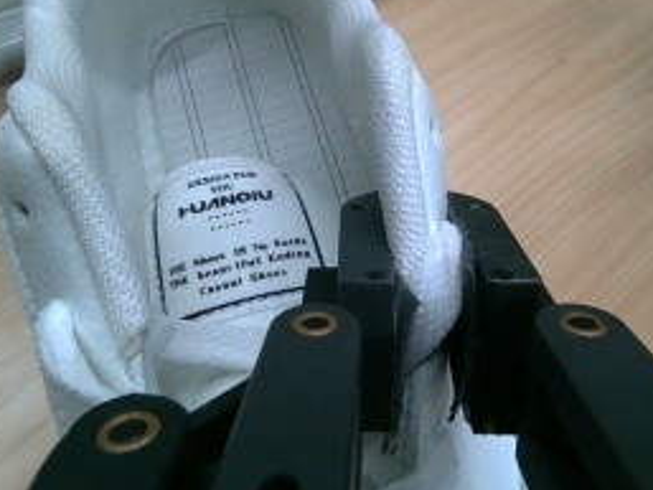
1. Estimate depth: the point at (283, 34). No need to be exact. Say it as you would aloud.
sixteen centimetres
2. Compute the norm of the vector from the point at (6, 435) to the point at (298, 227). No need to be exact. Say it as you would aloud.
thirteen centimetres
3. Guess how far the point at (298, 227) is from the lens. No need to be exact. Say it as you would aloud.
thirteen centimetres
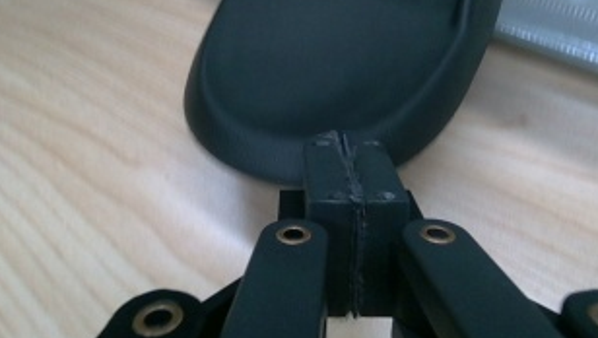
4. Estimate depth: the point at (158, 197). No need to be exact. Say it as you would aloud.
sixteen centimetres
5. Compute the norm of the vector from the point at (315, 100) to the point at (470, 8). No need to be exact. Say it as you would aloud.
five centimetres
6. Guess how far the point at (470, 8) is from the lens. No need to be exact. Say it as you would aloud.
twelve centimetres
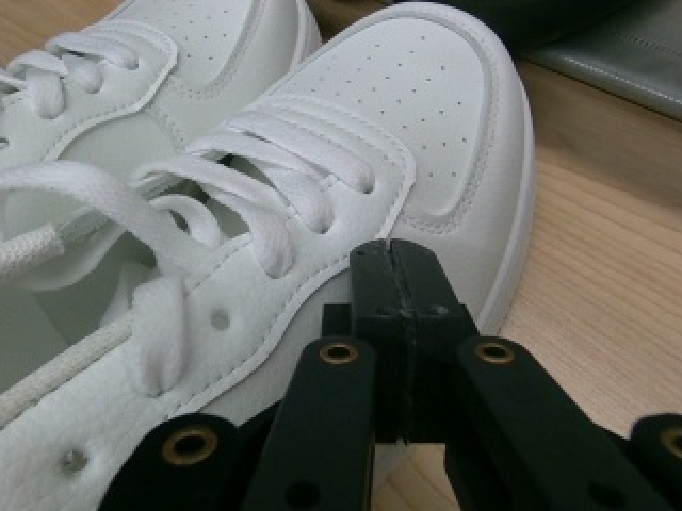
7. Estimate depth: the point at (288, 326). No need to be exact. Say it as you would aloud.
nine centimetres
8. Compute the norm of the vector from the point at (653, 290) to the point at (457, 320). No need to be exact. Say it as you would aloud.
twelve centimetres
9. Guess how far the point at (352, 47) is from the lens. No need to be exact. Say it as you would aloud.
seventeen centimetres
